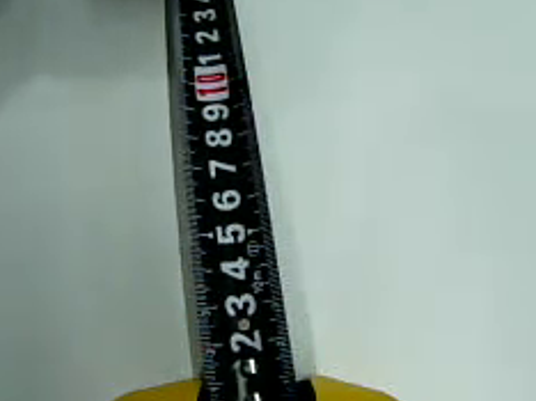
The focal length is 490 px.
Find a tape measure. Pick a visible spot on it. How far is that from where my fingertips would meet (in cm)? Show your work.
Where the fingertips would meet: at (271, 358), depth ≈ 12.5 cm
Tape measure: at (248, 383), depth ≈ 10.6 cm
Forward = object depth - fingertip depth = 10.6 - 12.5 = -1.9 cm
Right of the fingertips ≈ -0.6 cm
Down from the fingertips ≈ -0.3 cm
Straight-line distance = √(forward² + right² + down²) = √((-1.9)² + (-0.6)² + (-0.3)²) = 2.0 cm
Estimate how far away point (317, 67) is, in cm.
16.8
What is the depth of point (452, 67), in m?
0.167
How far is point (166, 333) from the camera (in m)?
0.133
